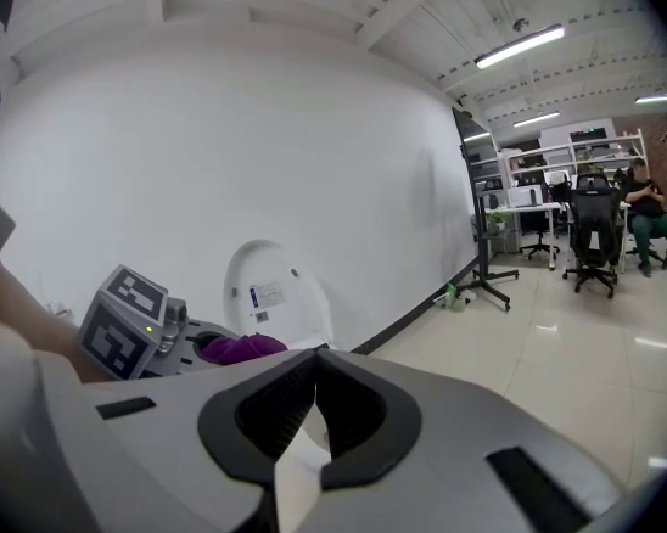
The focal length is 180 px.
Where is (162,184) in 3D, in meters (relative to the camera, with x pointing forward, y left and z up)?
(0.578, 0.762, 0.357)

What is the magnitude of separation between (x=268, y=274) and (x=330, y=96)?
1256 millimetres

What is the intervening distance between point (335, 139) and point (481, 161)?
126.6cm

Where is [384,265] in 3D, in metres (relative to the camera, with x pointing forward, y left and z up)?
(1.359, -0.377, 0.002)

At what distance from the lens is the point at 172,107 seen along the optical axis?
51.4cm

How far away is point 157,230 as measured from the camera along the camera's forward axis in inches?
23.52

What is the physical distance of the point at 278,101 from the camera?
0.801 metres

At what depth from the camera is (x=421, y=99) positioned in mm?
1565

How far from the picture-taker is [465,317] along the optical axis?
1.493 metres

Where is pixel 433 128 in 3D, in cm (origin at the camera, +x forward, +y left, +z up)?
(169.0, -121.1, 157.9)

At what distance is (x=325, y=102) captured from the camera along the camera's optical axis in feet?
3.161

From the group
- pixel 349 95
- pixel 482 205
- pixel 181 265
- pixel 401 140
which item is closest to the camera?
pixel 181 265

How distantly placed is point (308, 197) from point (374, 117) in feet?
3.132

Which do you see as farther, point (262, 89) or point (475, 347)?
point (475, 347)

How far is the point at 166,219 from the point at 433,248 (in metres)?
2.074

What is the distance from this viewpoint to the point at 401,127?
1.374m

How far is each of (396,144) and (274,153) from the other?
42.72 inches

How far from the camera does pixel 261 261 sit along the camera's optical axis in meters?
0.740

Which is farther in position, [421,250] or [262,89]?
[421,250]

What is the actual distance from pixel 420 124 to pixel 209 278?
7.531 ft

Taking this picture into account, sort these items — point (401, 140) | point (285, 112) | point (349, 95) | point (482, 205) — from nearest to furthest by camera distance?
point (285, 112)
point (349, 95)
point (401, 140)
point (482, 205)

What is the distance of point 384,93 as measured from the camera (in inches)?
49.05

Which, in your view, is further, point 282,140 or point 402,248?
point 402,248
